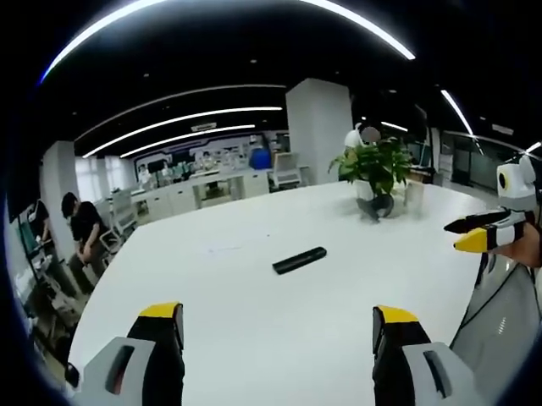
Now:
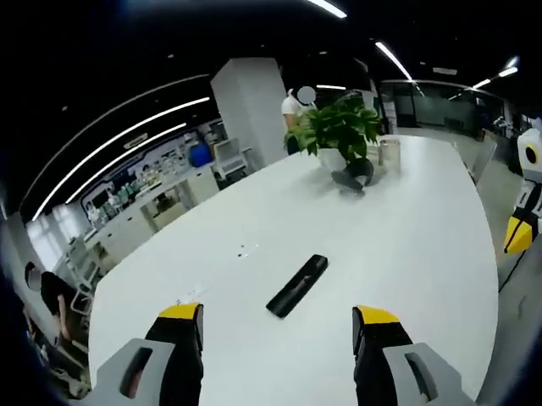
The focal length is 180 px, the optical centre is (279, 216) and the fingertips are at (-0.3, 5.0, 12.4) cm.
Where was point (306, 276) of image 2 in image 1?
[308, 256]
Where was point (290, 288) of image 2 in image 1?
[293, 260]
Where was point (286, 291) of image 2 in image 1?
[290, 261]
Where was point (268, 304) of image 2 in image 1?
[274, 264]
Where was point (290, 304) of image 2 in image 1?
[290, 268]
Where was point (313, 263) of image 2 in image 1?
[316, 251]
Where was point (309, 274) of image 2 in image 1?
[310, 256]
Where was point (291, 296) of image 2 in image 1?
[292, 264]
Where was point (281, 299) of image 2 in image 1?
[284, 264]
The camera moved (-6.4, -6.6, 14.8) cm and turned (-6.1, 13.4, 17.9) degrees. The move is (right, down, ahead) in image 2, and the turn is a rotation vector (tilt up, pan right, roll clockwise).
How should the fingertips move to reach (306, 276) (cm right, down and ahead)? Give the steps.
Same point in image 1: (308, 256)
Lens distortion: small
Corrected for the turn = (308, 256) rotated by (6.1, -13.4, -17.9) degrees = (274, 232)
Disparity in y = 232 - 276 = -44 px
Pixels from centre = 232 - 216 = 16 px
Depth = (focal length * move down - pixels from centre * move ahead) / disparity = (180 * (-6.6) - 16 * 14.8) / (-44) = (-1188 - 236.8) / (-44) = -1424.8 / (-44) = 32.4 cm
Right of the camera ≈ 5.2 cm
Down from the camera ≈ 11.2 cm
From the fingertips = (right, down, depth) - fingertips = (5.2, 11.2, 32.4) - (-0.3, 5.0, 12.4) = (5.5, 6.2, 20.0) cm
If I closed now, would that point be between the fingertips? no
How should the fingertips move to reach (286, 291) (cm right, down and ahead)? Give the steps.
Same point in image 1: (290, 261)
Lens distortion: too large to triangulate
Depth ≈ 30.3 cm
Right of the camera ≈ 1.3 cm
Down from the camera ≈ 13.4 cm
From the fingertips = (right, down, depth) - fingertips = (1.3, 13.4, 30.3) - (-0.3, 5.0, 12.4) = (1.6, 8.4, 17.9) cm
If I closed now, would that point be between the fingertips? no
